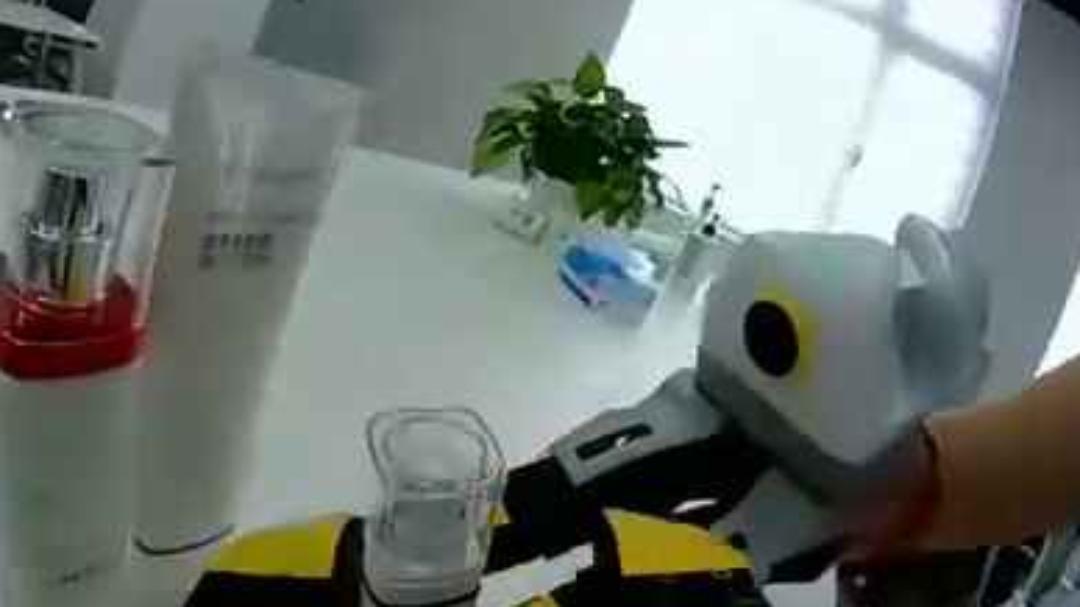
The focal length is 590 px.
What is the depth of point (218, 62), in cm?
12.2
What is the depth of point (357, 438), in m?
0.317
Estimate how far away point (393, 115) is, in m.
3.020
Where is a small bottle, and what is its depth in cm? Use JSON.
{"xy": [62, 288], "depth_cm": 9.9}
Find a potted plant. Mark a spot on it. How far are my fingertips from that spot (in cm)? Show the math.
Where the fingertips would meet: pixel (458, 475), depth: about 12.4 cm
Potted plant: pixel (583, 143), depth: about 108.5 cm
Forward = object depth - fingertip depth = 108.5 - 12.4 = 96.1 cm
Right of the fingertips: about 21.6 cm
Down from the fingertips: about -24.8 cm
Total distance = sqrt(forward^2 + right^2 + down^2) = sqrt(96.1^2 + 21.6^2 + (-24.8)^2) = 101.6 cm
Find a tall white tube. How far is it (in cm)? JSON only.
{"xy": [260, 129], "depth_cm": 13.7}
